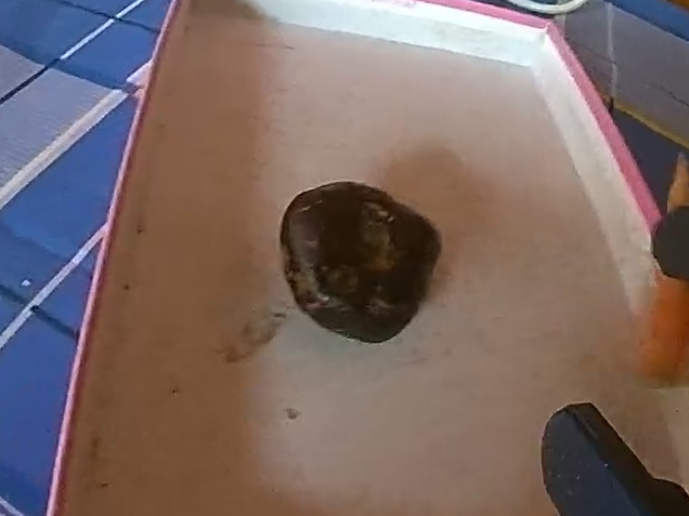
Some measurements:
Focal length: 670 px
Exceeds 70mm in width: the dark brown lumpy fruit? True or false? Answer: False
